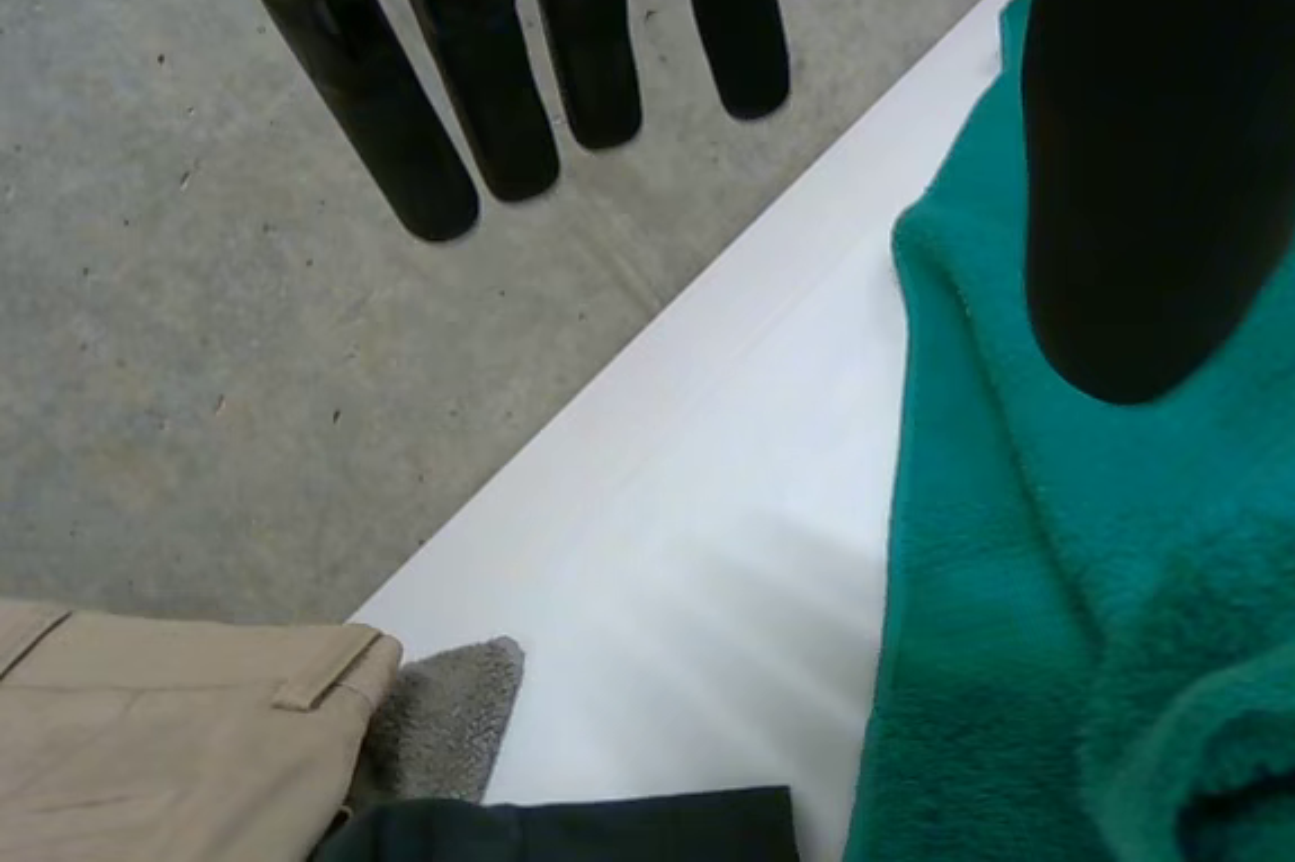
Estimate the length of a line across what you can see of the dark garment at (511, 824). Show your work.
True span ~ 12.0 cm
Opposite edges: (350, 824), (791, 824)
Span in pixels = 791 - 350 = 441 px
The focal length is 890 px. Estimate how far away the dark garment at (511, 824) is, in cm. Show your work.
Depth = focal length * true span / span in pixels = 890 * 12.0 / 441 = 24.2 cm
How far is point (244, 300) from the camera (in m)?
0.524
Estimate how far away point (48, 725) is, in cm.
29.0
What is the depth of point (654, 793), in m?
0.266
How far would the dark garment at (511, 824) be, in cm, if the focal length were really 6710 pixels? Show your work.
Depth = focal length * true span / span in pixels = 6710 * 12.0 / 441 = 182.6 cm
